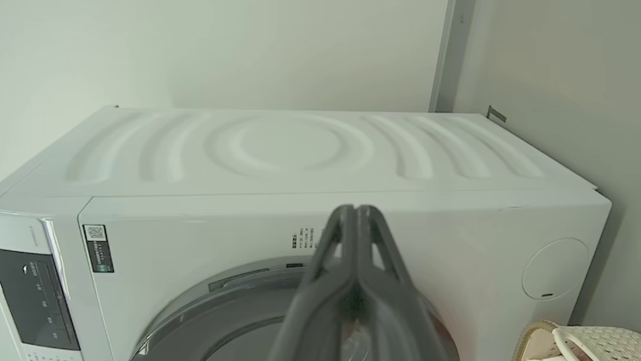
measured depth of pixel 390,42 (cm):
82.2
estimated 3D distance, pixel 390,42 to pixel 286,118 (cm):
32.6
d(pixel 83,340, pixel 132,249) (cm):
12.5
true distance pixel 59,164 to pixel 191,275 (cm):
20.8
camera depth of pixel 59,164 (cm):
47.4
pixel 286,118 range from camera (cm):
63.1
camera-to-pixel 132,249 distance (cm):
39.3
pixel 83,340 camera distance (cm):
43.1
